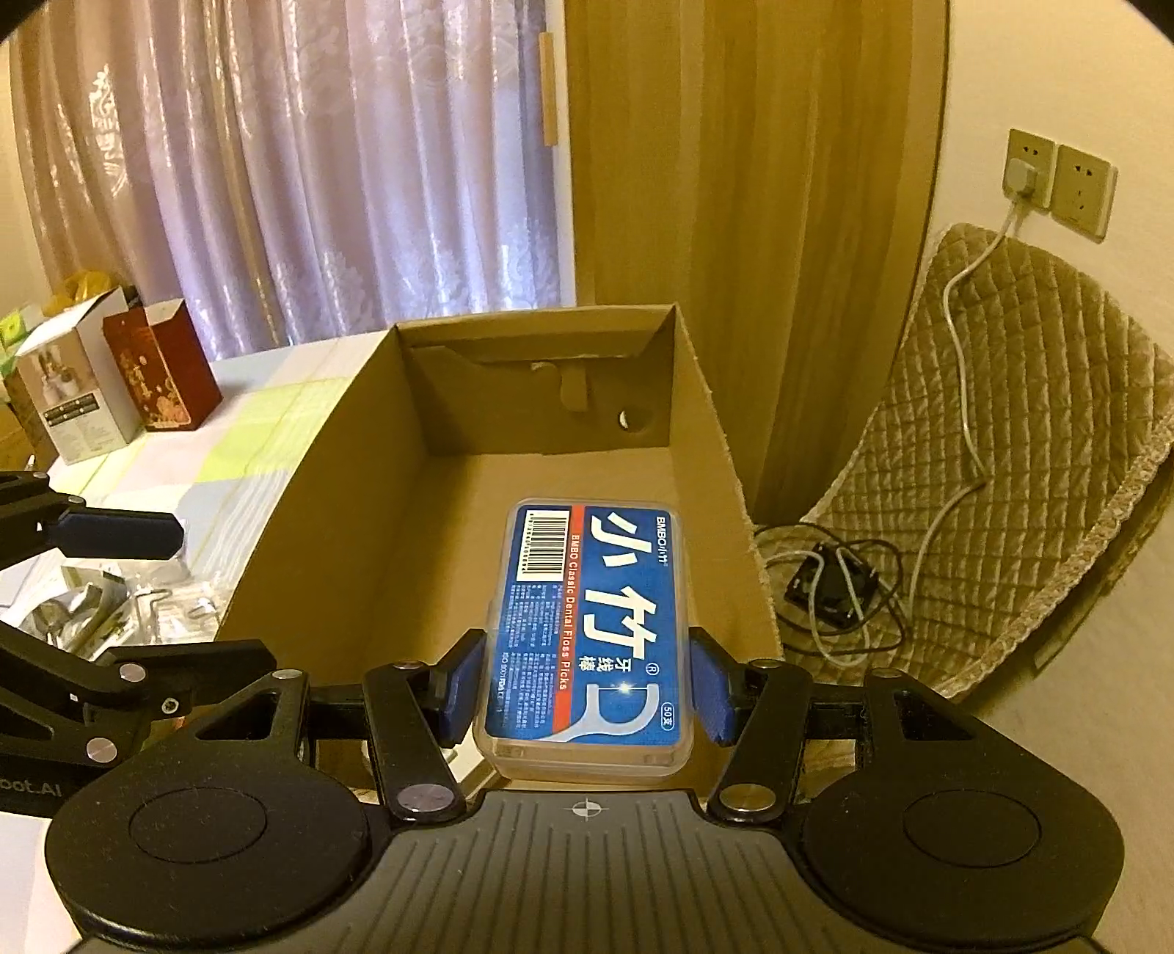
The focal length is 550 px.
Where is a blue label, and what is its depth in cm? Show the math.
Pixel: (585, 654)
Endpoints: (498, 620), (677, 628)
Apparent span = sqrt((677 - 498)**2 + (628 - 620)**2) = 179 px
True span ~ 4.3 cm
Depth = focal length * true span / apparent span = 550 * 4.3 / 179 = 13.2 cm
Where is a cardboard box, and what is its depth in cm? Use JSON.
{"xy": [156, 349], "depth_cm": 44.8}
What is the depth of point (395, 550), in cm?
37.4
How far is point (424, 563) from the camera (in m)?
0.375
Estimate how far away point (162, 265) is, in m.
1.176
